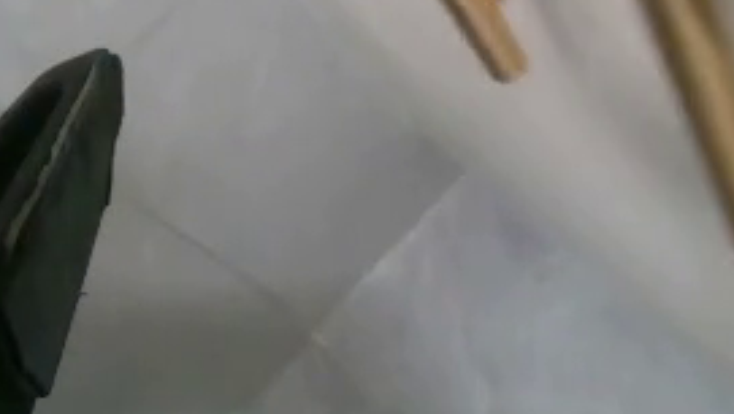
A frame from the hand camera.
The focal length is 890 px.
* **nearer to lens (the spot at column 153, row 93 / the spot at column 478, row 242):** The spot at column 153, row 93
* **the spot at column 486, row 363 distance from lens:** 85.0 cm
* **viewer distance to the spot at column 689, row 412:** 73.2 cm
